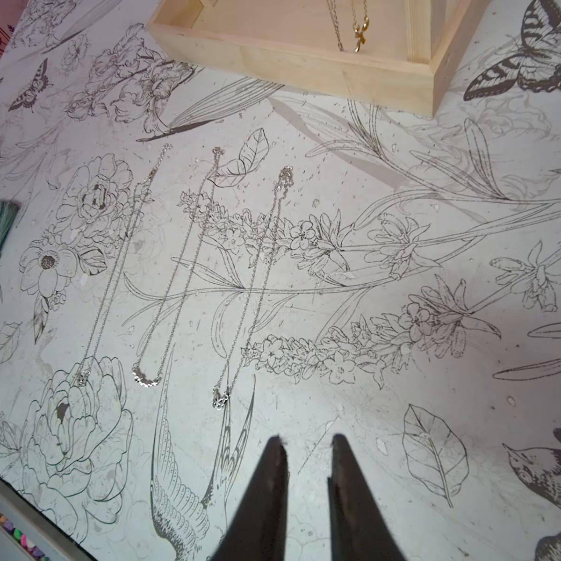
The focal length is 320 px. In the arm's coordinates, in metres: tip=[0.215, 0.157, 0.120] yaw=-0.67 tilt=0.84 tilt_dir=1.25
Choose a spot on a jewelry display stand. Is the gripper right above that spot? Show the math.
Jewelry display stand: pixel (235, 39)
Where the gripper would land: (371, 419)
Offset right in the picture ≈ -0.093 m
Offset up in the picture ≈ 0.283 m
Picture right, in the arm's axes = (cos(yaw), sin(yaw)) = (cos(-0.67), sin(-0.67)) = (0.784, -0.621)
Picture up, in the arm's axes = (-sin(yaw), cos(yaw)) = (0.621, 0.784)
Move = offset right × picture right + offset up × picture up = -0.093 × (0.784, -0.621) + 0.283 × (0.621, 0.784) = (0.103, 0.280) m
Goal = tip + move = (0.215, 0.157) + (0.103, 0.280) = (0.318, 0.437) m
Length of the move = √(0.103² + 0.280²) = 0.298 m
Lined up (within 0.02 m)? 0.298 ≥ 0.02, so no
